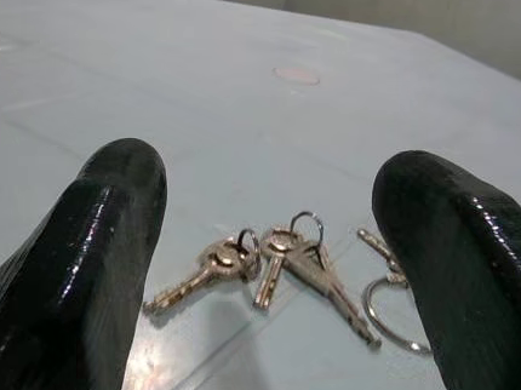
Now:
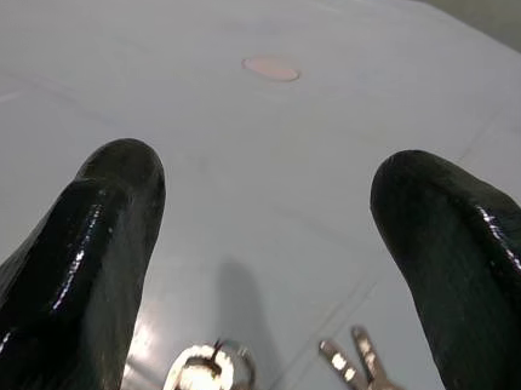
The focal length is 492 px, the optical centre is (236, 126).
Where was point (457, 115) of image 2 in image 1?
[447, 111]
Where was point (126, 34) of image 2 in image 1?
[177, 49]
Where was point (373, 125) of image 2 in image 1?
[381, 114]
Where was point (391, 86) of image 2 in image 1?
[393, 90]
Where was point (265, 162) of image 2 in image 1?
[303, 133]
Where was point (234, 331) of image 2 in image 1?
[301, 218]
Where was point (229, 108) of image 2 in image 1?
[269, 99]
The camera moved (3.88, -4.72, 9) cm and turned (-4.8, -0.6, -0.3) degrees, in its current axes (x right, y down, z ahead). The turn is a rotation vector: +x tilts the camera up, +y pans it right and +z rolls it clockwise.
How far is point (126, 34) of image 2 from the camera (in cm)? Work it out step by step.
In image 1: (177, 49)
Lens distortion: small
Corrected for the turn = (177, 49) rotated by (4.8, 0.6, 0.3) degrees = (182, 6)
Shift in x = 182 − 126 = 56 px
Pixels from centre = 182 − 236 = -54 px
Depth = (focal length × move right − pixels from centre × move ahead) / shift = (492 × 3.88 − (-54) × 9) / 56 = (1908.96 − (-486)) / 56 = 2394.96 / 56 = 42.8 cm
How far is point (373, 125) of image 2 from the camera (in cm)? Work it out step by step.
In image 1: (381, 114)
Lens distortion: small
Corrected for the turn = (381, 114) rotated by (4.8, 0.6, 0.3) degrees = (388, 73)
Shift in y = 73 − 125 = -52 px
Pixels from centre = 73 − 126 = -53 px
Depth = (focal length × move down − pixels from centre × move ahead) / shift = (492 × (-4.72) − (-53) × 9) / (-52) = (-2322.24 − (-477)) / (-52) = -1845.24 / (-52) = 35.5 cm
